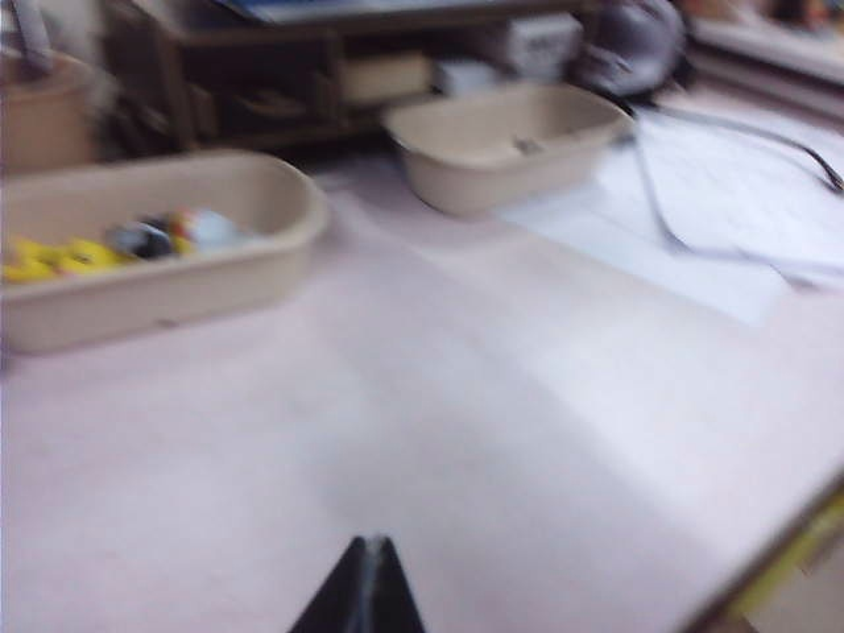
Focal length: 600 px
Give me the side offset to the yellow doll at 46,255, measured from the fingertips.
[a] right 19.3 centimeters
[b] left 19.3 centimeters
[b] left 19.3 centimeters
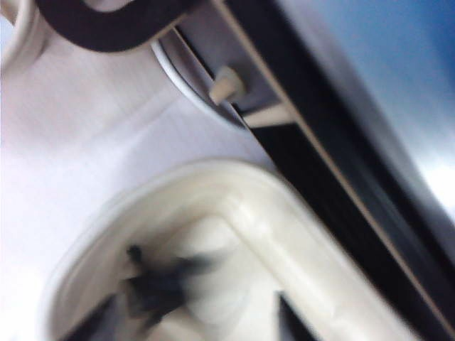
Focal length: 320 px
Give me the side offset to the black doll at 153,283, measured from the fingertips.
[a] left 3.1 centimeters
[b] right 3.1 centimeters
[a] left 3.1 centimeters
